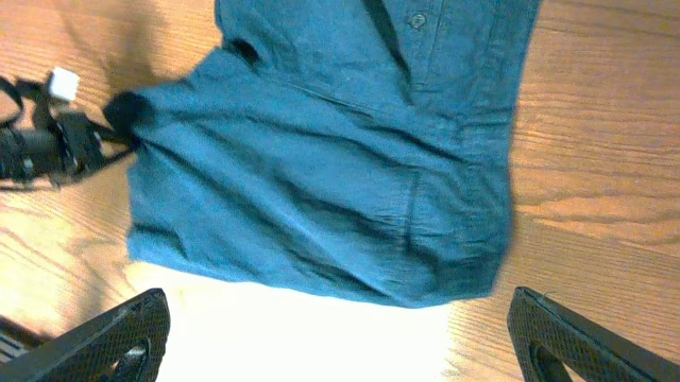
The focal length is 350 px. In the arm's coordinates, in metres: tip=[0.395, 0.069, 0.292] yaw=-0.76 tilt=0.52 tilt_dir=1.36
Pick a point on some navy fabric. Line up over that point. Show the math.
Navy fabric: at (320, 185)
Where the gripper would land: (414, 223)
Offset right in the picture ≈ -0.111 m
Offset up in the picture ≈ 0.042 m
Picture right, in the arm's axes = (cos(yaw), sin(yaw)) = (cos(-0.76), sin(-0.76)) = (0.725, -0.689)
Picture up, in the arm's axes = (-sin(yaw), cos(yaw)) = (0.689, 0.725)
Move = offset right × picture right + offset up × picture up = -0.111 × (0.725, -0.689) + 0.042 × (0.689, 0.725) = (-0.052, 0.107) m
New position = tip + move = (0.395, 0.069) + (-0.052, 0.107) = (0.343, 0.176) m
Length of the move = √((-0.052)² + 0.107²) = 0.119 m
Lined up before the move (within 0.02 m)? 0.119 ≥ 0.02, so no
